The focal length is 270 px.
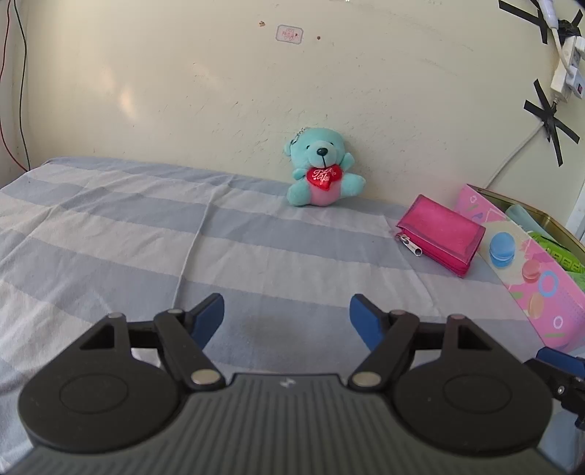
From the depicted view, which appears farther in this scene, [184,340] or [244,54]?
[244,54]

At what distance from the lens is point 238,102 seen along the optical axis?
343 mm

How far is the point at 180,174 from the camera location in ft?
1.180

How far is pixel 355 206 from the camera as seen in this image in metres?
0.364

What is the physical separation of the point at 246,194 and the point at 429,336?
0.932ft

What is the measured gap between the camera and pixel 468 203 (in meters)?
0.353

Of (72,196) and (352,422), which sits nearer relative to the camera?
(352,422)

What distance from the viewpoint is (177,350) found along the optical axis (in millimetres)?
69

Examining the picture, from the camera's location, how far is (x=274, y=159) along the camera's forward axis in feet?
1.274

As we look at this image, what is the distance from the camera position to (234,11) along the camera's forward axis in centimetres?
26.8

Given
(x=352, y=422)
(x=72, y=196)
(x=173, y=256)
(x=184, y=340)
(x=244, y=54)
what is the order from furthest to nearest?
(x=244, y=54) → (x=72, y=196) → (x=173, y=256) → (x=184, y=340) → (x=352, y=422)

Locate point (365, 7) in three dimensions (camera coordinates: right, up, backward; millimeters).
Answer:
(106, 305, -257)

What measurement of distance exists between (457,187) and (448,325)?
16.00 inches

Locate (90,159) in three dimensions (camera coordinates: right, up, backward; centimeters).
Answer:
(-33.2, 12.9, -36.4)

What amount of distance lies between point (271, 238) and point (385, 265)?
11.4cm

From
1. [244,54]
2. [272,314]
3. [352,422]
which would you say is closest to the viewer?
[352,422]

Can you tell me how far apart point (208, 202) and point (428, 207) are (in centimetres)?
26.1

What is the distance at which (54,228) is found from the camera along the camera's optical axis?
20.6 cm

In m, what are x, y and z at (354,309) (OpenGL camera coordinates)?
(0.035, -0.037, -0.131)

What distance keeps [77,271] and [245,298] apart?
142mm

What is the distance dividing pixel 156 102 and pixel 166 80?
0.126 feet

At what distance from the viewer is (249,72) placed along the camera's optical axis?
12.57 inches

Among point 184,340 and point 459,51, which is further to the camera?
point 459,51
